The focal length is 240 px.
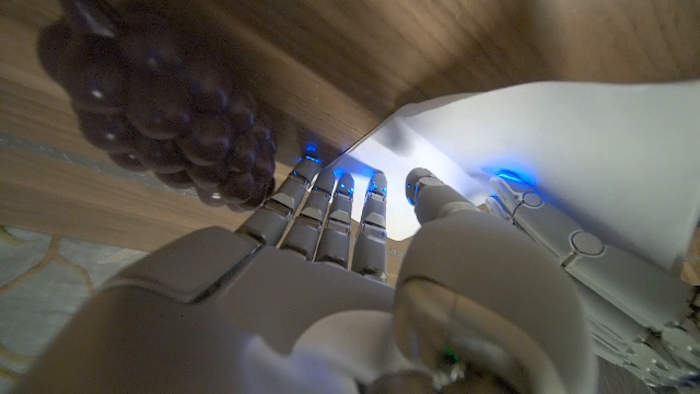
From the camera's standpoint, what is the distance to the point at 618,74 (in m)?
0.118

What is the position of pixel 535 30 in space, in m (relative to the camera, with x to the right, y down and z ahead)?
(0.077, -0.069, 0.104)

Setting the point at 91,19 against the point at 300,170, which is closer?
the point at 91,19

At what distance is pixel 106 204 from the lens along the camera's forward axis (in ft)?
0.831

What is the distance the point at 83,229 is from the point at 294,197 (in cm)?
36.7

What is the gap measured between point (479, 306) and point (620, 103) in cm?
15.6

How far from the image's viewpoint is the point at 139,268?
57mm

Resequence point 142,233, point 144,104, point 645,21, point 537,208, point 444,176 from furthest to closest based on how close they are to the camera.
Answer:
point 142,233 > point 444,176 > point 537,208 > point 645,21 > point 144,104

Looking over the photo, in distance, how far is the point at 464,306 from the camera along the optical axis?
0.051 metres

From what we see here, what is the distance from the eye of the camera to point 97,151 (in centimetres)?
18.1

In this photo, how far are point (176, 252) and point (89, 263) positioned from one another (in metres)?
0.446

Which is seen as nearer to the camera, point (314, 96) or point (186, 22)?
point (186, 22)

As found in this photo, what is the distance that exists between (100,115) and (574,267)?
208 mm

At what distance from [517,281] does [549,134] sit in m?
0.135

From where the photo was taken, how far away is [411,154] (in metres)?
0.159

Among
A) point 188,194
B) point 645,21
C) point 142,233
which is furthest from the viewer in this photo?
point 142,233

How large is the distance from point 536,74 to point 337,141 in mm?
111

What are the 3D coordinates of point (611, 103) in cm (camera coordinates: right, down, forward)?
(13.7, -5.0, 13.0)

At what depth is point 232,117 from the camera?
0.107m

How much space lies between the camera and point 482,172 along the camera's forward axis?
0.171 meters

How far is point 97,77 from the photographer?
0.240 ft

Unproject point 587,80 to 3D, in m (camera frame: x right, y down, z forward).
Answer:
(0.116, -0.057, 0.121)

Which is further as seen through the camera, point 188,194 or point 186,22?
point 188,194
